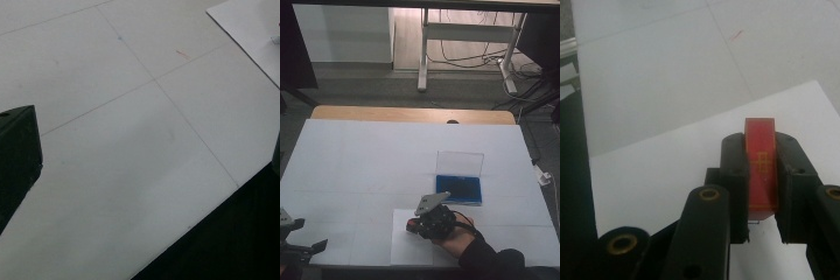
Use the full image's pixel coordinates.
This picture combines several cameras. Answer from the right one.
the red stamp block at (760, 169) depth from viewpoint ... 9 centimeters.
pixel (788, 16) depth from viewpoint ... 19 centimeters.
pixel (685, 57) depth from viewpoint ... 19 centimeters.
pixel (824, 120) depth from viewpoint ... 14 centimeters.
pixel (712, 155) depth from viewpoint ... 15 centimeters.
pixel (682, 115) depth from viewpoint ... 16 centimeters.
